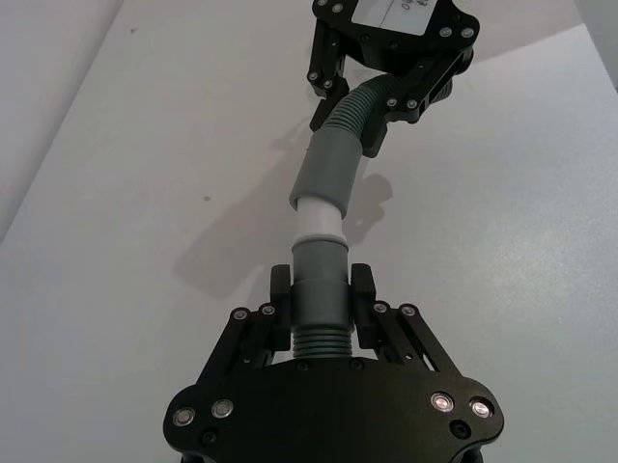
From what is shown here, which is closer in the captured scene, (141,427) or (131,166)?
(141,427)

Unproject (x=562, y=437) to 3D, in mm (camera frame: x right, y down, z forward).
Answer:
(145, 117, 214)

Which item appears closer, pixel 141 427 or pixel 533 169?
pixel 141 427

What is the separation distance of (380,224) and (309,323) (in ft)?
0.544

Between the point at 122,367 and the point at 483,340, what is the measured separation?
0.797ft

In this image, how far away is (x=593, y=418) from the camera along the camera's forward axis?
22.1 centimetres

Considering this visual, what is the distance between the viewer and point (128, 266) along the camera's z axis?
11.63 inches

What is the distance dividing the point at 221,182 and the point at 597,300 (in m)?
0.305

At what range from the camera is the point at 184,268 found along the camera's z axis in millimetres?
294

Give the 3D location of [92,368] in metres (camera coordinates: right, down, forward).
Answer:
(-0.147, 0.093, 0.256)

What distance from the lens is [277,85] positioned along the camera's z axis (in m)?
0.419

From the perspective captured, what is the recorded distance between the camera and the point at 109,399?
247 millimetres

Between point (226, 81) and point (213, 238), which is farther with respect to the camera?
point (226, 81)

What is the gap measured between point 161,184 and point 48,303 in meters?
0.128

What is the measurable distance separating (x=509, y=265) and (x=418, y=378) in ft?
0.670

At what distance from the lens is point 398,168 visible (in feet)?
1.108

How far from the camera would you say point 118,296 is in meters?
0.282

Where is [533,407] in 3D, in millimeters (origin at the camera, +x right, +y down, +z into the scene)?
(134, 104, 224)

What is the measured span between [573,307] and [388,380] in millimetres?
219

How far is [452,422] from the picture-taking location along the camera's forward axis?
0.333 ft

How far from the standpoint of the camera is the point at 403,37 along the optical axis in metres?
0.212
